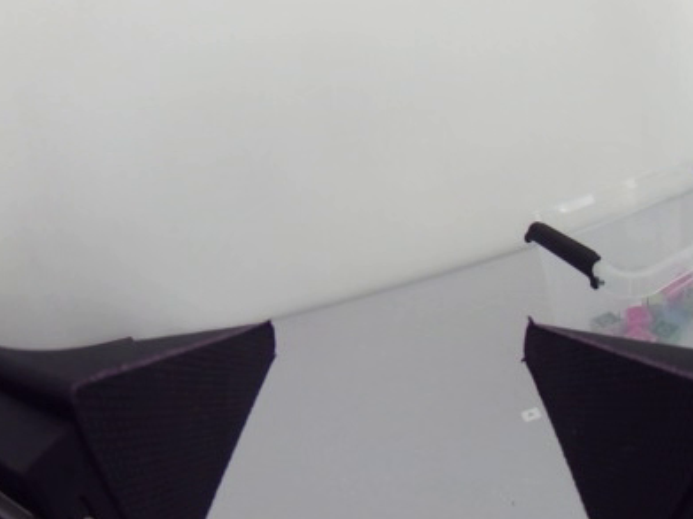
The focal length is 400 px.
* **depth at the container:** 367 mm
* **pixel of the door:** Not in the image
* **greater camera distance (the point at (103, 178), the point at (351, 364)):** The point at (103, 178)
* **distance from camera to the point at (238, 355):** 87 mm
